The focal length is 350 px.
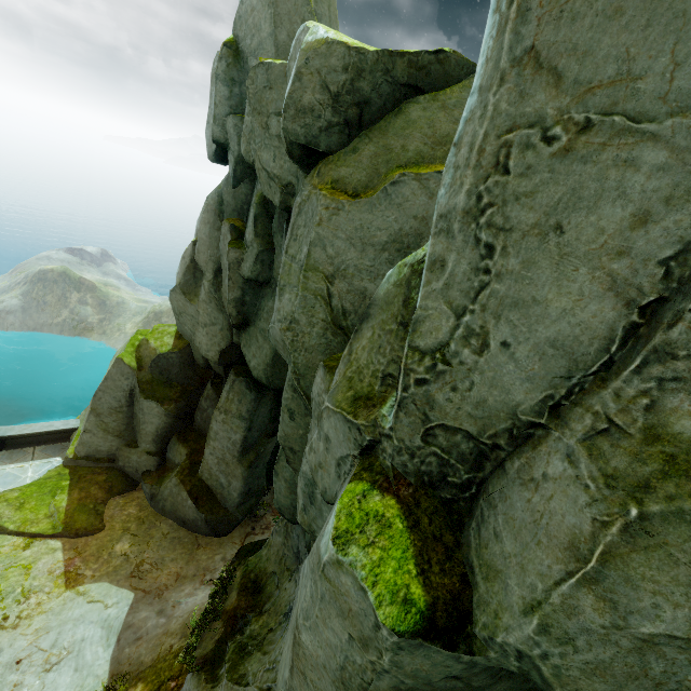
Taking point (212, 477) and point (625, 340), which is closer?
point (625, 340)

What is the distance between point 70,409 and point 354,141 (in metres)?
45.4

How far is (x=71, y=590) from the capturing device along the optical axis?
11.5 meters

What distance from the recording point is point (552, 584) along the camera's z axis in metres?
1.64

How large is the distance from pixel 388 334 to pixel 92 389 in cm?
4748

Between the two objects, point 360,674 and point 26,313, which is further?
point 26,313

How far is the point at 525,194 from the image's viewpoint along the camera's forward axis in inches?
74.0

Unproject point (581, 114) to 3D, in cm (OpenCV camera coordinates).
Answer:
(117, -114, 171)

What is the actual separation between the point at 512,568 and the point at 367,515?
875 millimetres

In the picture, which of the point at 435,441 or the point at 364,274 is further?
the point at 364,274

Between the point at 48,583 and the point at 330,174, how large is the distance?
15.6 metres

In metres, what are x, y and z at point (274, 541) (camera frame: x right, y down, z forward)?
(-1.86, 5.15, 9.08)

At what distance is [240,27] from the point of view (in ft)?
33.9

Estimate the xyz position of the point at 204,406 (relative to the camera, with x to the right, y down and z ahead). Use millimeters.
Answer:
(-6455, 2795, 15828)

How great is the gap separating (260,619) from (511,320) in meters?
9.20

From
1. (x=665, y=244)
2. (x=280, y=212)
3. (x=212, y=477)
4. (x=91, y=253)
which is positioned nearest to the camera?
(x=665, y=244)

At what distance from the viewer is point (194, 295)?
14.2m

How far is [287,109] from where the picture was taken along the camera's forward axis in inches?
206

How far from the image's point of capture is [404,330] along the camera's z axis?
9.39 feet

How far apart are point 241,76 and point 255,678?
1527 cm

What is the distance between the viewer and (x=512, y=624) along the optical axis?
1711 mm

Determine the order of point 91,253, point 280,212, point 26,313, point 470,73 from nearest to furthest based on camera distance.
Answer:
point 470,73, point 280,212, point 26,313, point 91,253

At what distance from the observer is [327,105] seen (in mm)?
5113
